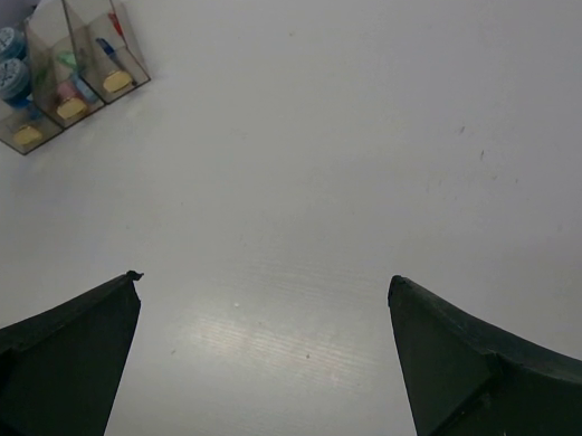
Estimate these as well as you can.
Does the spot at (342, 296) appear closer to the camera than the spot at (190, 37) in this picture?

Yes

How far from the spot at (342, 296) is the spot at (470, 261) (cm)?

~12.3 centimetres

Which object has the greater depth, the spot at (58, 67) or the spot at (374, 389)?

The spot at (58, 67)

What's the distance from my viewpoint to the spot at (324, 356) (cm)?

~40.7 centimetres

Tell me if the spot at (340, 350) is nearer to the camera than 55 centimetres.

Yes

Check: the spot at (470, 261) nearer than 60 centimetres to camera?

Yes

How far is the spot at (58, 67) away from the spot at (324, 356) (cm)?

~66.5 centimetres

